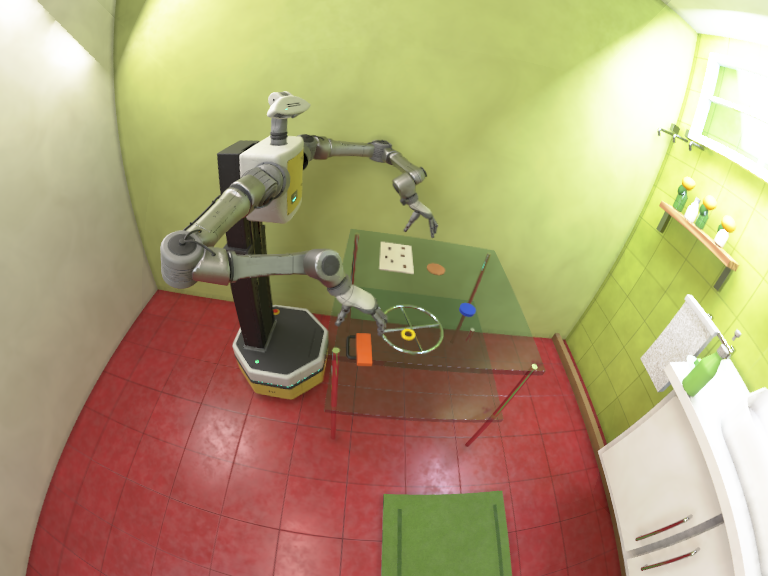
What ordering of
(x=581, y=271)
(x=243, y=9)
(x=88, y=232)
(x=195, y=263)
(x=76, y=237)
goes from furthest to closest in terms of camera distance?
(x=581, y=271)
(x=88, y=232)
(x=76, y=237)
(x=243, y=9)
(x=195, y=263)

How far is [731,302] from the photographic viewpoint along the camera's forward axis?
2.727 feet

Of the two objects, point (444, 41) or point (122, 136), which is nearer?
point (444, 41)

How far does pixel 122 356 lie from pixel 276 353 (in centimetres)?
124.3

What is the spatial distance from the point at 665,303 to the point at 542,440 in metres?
1.164

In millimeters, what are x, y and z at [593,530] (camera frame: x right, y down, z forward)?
(1232, 1426, 1104)

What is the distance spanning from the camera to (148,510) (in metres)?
0.930

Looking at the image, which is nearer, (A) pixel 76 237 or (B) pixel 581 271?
(A) pixel 76 237

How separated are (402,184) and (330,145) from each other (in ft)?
1.276

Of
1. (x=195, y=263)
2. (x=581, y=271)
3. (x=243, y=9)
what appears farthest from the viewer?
(x=581, y=271)

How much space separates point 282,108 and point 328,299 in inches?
56.69

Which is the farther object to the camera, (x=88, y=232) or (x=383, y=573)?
(x=88, y=232)

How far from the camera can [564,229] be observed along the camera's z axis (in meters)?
1.708

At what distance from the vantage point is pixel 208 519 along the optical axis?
1.013m

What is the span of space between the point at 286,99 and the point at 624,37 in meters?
1.791

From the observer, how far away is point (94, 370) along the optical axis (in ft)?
4.407

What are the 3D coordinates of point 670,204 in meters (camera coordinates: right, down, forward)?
(1.800, -0.525, 1.287)

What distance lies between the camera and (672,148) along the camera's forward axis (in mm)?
1206

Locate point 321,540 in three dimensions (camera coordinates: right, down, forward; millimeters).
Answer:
(-290, 1170, 1070)

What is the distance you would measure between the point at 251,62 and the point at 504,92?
1272 millimetres

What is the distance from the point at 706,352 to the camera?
0.961 metres

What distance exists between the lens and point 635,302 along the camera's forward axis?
1.594 metres

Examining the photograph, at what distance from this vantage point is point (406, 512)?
1.220 meters
